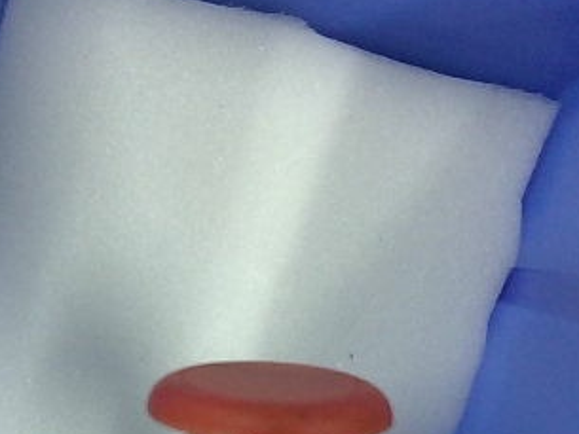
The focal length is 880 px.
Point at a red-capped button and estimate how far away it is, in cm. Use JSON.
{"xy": [255, 415], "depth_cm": 14.8}
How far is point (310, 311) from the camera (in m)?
0.28
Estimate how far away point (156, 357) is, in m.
0.28
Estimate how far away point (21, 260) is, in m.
0.28
